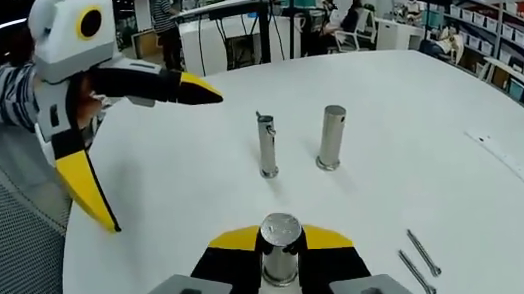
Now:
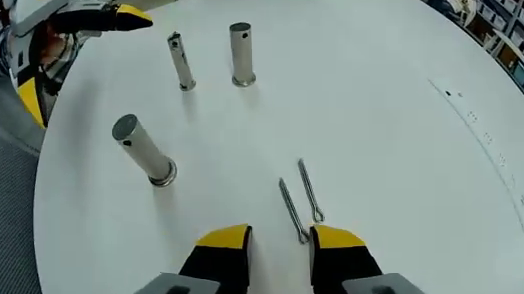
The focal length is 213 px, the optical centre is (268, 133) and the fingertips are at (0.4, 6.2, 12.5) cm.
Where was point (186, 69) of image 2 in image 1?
[271, 155]
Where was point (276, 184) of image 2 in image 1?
[396, 255]
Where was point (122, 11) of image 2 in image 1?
[186, 80]
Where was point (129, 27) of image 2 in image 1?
[194, 101]
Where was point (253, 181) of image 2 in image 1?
[376, 259]
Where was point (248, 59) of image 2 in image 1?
[336, 142]
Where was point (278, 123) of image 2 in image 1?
[377, 201]
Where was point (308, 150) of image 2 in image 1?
[410, 220]
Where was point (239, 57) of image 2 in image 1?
[328, 140]
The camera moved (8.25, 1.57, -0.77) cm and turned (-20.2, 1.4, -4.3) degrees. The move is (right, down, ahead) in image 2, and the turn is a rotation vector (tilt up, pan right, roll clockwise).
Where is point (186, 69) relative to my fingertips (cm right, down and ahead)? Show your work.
In image 1: (271, 155)
Lens distortion: too large to triangulate
Depth by eye ≈ 19.4 cm
Right of the camera ≈ -8.2 cm
Down from the camera ≈ -6.4 cm
Offset = (right, down, depth) - fingertips = (-8.2, -6.4, 19.4) - (0.4, 6.2, 12.5) = (-8.6, -12.6, 6.9) cm
Would the fingertips close on that exact spot? no
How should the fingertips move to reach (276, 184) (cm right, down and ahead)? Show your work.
In image 1: (396, 255)
Lens distortion: too large to triangulate
Depth by eye ≈ 15.6 cm
Right of the camera = (x - centre x) * depth / focal length = (276 - 268) * 15.6 / 213 = 0.6 cm
Down from the camera = (y - centre y) * depth / focal length = (184 - 133) * 15.6 / 213 = 3.7 cm
Offset = (right, down, depth) - fingertips = (0.6, 3.7, 15.6) - (0.4, 6.2, 12.5) = (0.2, -2.5, 3.1) cm
Would the fingertips close on that exact spot? no
